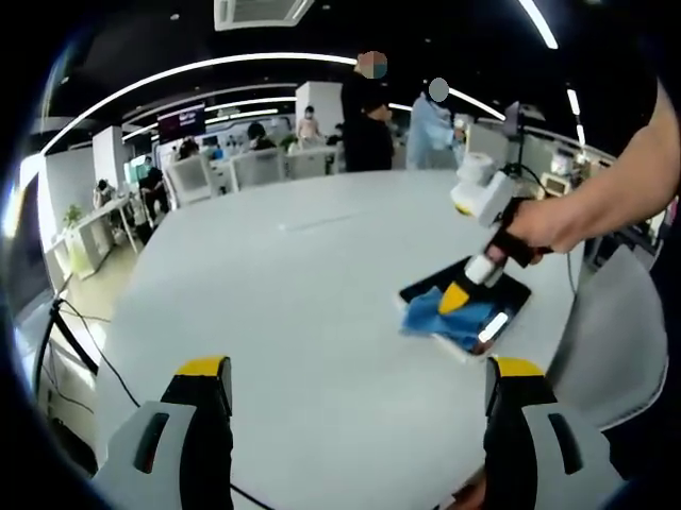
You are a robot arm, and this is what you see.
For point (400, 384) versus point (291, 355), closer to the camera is point (400, 384).
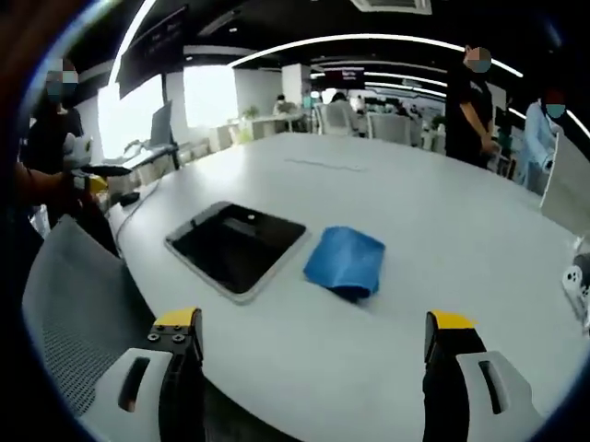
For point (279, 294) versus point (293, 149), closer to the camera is point (279, 294).
